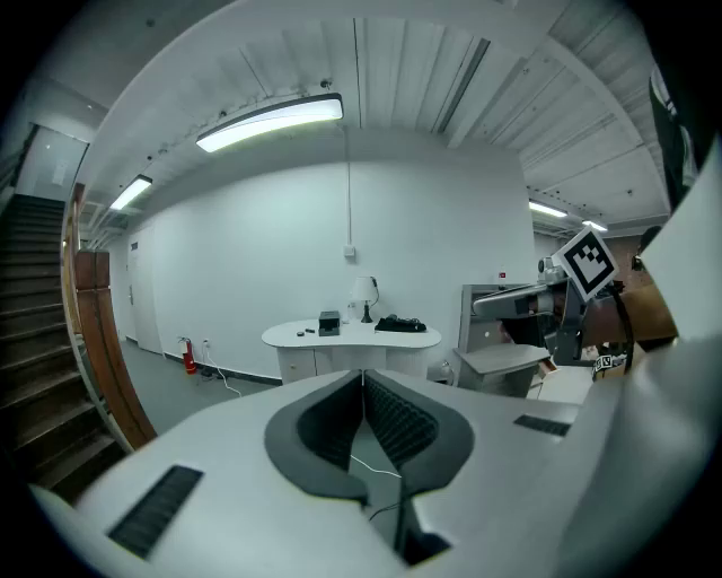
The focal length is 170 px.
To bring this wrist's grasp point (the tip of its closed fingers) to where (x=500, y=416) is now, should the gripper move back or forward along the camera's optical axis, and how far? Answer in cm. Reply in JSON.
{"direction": "back", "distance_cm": 6.2}

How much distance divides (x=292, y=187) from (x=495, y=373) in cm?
234.1

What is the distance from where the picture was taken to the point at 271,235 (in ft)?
4.736

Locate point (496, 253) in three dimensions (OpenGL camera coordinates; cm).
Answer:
(131.2, 35.0, -137.4)

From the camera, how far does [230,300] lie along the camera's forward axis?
4.966 feet

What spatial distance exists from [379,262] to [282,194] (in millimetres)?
1122

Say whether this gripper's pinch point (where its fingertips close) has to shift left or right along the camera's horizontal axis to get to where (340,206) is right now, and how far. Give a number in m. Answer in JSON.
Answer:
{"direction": "left", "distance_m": 0.192}

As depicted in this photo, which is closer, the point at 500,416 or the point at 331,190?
the point at 500,416

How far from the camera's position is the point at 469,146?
1.292 m

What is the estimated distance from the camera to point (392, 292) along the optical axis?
1.439 meters

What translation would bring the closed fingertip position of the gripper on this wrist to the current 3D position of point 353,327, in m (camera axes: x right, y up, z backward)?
(-0.062, -0.227, -1.111)

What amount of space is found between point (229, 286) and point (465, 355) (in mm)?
2370

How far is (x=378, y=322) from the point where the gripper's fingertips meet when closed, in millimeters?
1267

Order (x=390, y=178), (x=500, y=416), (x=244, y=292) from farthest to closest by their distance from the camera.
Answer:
(x=244, y=292)
(x=390, y=178)
(x=500, y=416)

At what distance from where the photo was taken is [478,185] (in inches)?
52.31

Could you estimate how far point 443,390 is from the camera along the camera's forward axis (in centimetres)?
7.6

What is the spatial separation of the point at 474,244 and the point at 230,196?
2.509 m

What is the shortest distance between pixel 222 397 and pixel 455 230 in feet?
8.985

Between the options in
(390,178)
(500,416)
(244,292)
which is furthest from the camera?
(244,292)

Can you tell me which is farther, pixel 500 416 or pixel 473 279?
pixel 473 279

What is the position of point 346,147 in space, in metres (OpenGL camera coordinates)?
(-0.136, 1.365, -1.349)

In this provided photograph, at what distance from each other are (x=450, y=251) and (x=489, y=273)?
45.9 centimetres

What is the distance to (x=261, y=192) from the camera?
4.641ft

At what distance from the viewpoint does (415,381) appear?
0.302 ft

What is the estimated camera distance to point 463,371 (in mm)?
1296

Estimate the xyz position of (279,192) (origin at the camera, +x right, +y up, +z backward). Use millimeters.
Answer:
(-782, 930, -1409)

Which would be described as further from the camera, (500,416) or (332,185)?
(332,185)
